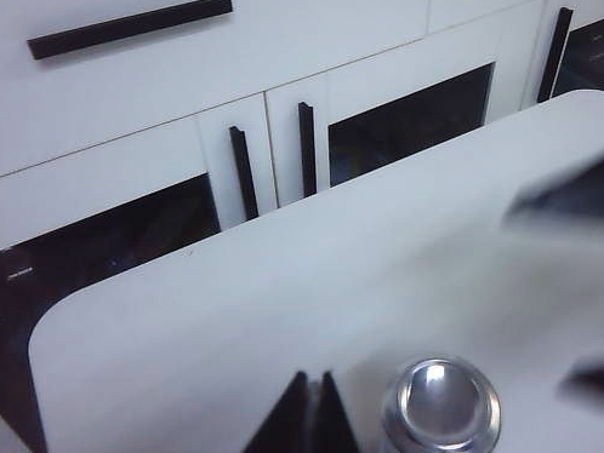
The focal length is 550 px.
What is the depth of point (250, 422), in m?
0.400
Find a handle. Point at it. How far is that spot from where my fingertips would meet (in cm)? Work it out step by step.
Where the fingertips would meet: pixel (313, 391), depth: about 9.5 cm
Handle: pixel (58, 42), depth: about 37.6 cm
Forward = object depth - fingertip depth = 37.6 - 9.5 = 28.1 cm
Right of the fingertips: about -20.0 cm
Down from the fingertips: about -12.5 cm
Distance = sqrt(forward^2 + right^2 + down^2) = sqrt(28.1^2 + (-20.0)^2 + (-12.5)^2) = 36.7 cm
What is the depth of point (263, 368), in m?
0.432
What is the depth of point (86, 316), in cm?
46.8
